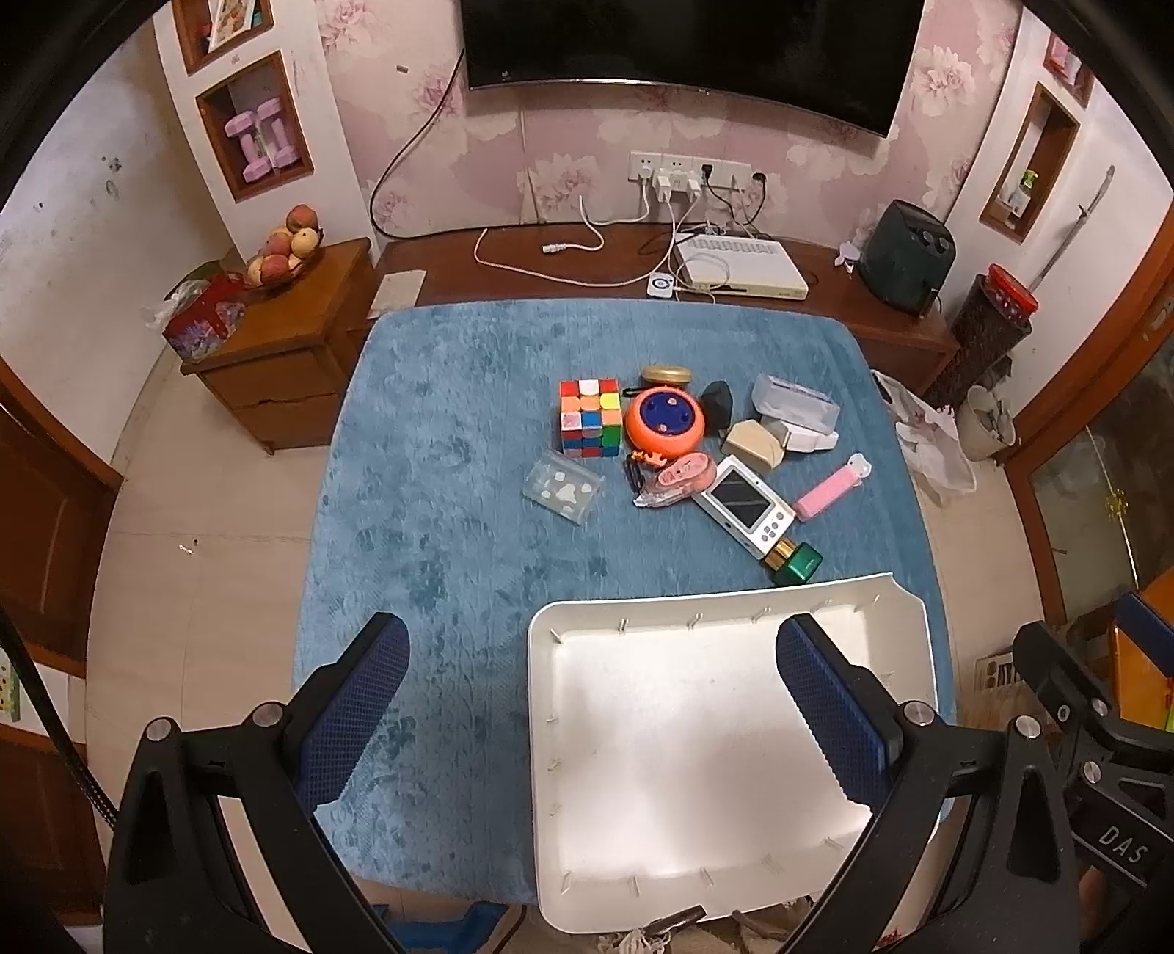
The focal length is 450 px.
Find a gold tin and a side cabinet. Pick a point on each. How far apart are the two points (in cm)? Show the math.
Gold tin: at (665, 377), depth ~ 44.1 cm
Side cabinet: at (287, 344), depth ~ 80.2 cm
Offset across the image ~ 77.2 cm
Depth offset = 80.2 - 44.1 = 36.1 cm
Straight-line distance = sqrt(offset across the image**2 + depth offset**2) = sqrt(77.2**2 + 36.1**2) = 85.2 cm
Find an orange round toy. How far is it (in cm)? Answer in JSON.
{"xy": [665, 423], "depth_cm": 41.8}
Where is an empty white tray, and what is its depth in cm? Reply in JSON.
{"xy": [661, 828], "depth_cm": 28.8}
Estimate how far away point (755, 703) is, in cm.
33.4
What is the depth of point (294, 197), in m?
0.804
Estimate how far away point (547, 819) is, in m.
0.257
